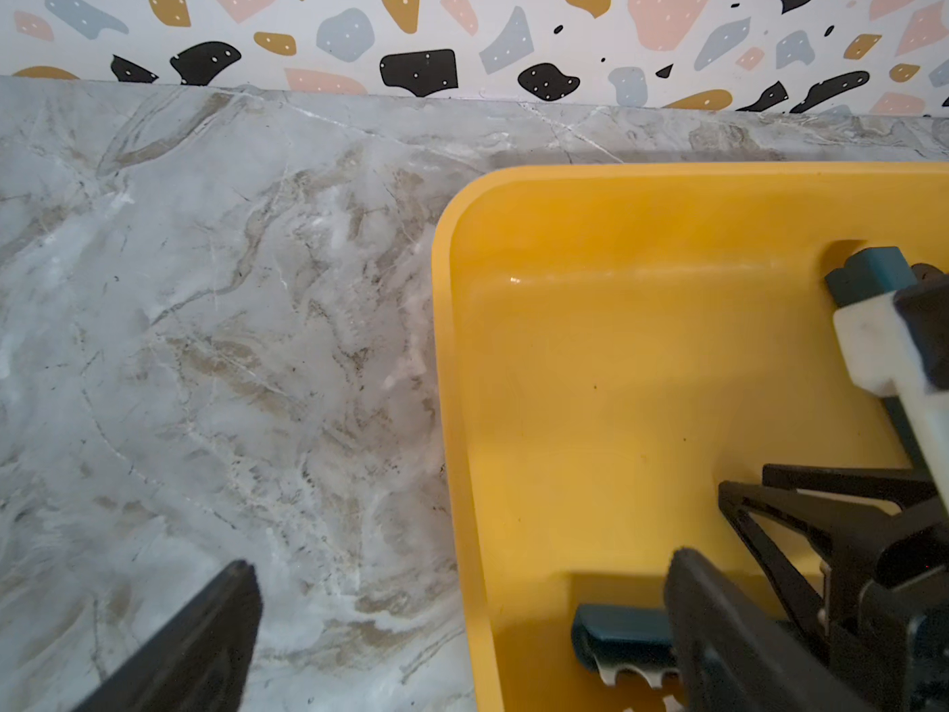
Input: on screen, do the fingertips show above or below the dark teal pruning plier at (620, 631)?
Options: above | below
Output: above
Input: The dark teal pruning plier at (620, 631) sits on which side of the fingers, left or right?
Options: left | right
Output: right
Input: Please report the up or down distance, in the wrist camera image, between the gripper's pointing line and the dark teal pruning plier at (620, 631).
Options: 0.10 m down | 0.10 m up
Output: 0.10 m down
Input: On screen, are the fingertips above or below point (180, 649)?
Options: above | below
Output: above
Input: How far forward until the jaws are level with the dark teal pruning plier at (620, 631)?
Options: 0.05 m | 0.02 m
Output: 0.05 m
